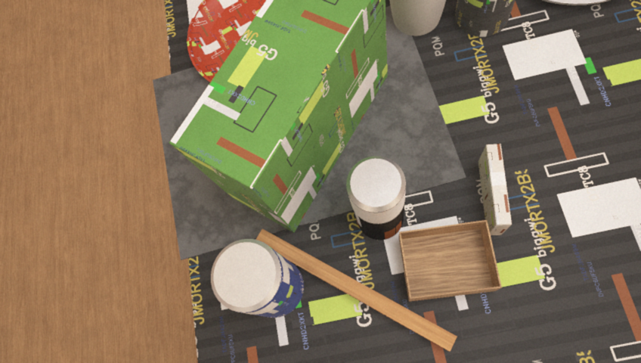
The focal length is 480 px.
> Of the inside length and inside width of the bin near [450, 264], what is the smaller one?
About 6.7 centimeters
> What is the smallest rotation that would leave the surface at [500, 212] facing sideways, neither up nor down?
About 90 degrees
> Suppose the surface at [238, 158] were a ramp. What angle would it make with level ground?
About 0 degrees
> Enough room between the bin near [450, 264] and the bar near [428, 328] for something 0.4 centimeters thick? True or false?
True
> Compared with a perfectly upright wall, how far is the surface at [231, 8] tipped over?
About 88 degrees
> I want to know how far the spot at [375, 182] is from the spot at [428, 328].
About 17.6 centimeters
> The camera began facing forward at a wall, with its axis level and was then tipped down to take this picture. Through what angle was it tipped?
About 70 degrees
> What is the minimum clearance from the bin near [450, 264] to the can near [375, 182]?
About 0.5 centimeters
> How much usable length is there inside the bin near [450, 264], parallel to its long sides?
About 8.8 centimeters
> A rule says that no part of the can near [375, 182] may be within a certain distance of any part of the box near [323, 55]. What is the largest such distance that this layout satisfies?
About 5.2 centimeters
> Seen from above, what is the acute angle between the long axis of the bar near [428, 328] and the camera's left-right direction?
About 30 degrees
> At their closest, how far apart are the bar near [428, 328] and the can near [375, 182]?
About 5.0 centimeters
